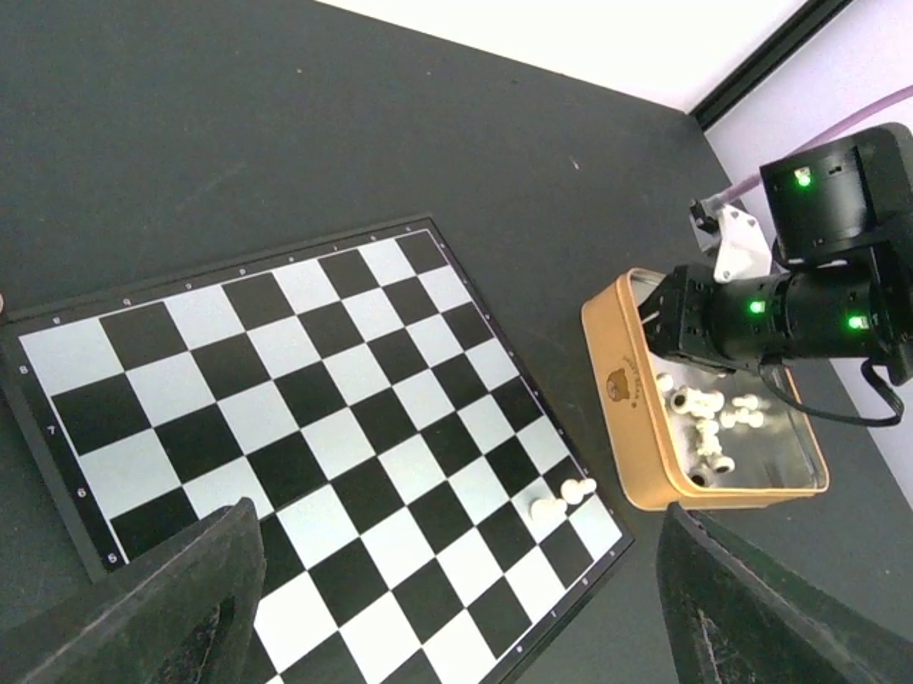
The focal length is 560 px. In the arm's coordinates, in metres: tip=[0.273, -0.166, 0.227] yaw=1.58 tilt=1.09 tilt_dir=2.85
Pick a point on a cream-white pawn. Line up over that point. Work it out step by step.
Cream-white pawn: pixel (547, 509)
Going straight down, the gripper lands at: (242, 633)
Error right in the image ≈ 0.169 m
Error up in the image ≈ 0.079 m
Image right, in the arm's axes = (cos(yaw), sin(yaw)) = (cos(1.58), sin(1.58)) = (-0.009, 1.000)
Image up, in the arm's axes = (-sin(yaw), cos(yaw)) = (-1.000, -0.009)
Move = error right × image right + error up × image up = 0.169 × (-0.009, 1.000) + 0.079 × (-1.000, -0.009) = (-0.081, 0.168) m
New position = tip + move = (0.273, -0.166) + (-0.081, 0.168) = (0.192, 0.002) m
Distance to move = √((-0.081)² + 0.168²) = 0.187 m
Lined up before moving (within 0.02 m)? 0.187 ≥ 0.02, so no
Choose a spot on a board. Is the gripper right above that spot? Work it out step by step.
Board: pixel (334, 381)
Going straight down, the gripper lands at: (242, 633)
Error right in the image ≈ 0.023 m
Error up in the image ≈ 0.132 m
Image right, in the arm's axes = (cos(yaw), sin(yaw)) = (cos(1.58), sin(1.58)) = (-0.009, 1.000)
Image up, in the arm's axes = (-sin(yaw), cos(yaw)) = (-1.000, -0.009)
Move = error right × image right + error up × image up = 0.023 × (-0.009, 1.000) + 0.132 × (-1.000, -0.009) = (-0.132, 0.022) m
New position = tip + move = (0.273, -0.166) + (-0.132, 0.022) = (0.141, -0.144) m
Distance to move = √((-0.132)² + 0.022²) = 0.134 m
Lined up (within 0.02 m)? 0.134 ≥ 0.02, so no
